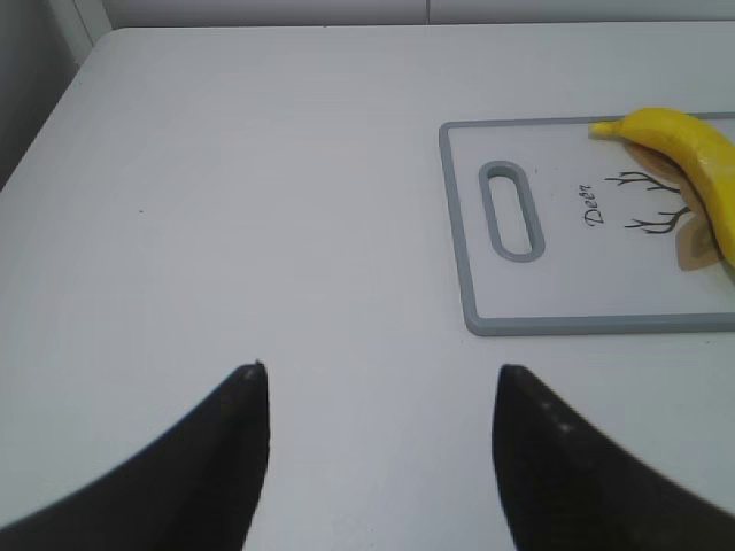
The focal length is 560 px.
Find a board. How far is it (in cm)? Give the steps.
Pixel: (603, 247)
Edges: (451, 231), (707, 222)
Apparent size = √((707 - 451)² + (231 - 222)²) = 256 px
Actual size ≈ 19.9 cm
Depth = focal length × actual size / apparent size = 560 × 19.9 / 256 = 43.5 cm
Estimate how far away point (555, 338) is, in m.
0.385
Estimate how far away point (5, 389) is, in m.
0.366
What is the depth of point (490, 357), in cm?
37.6
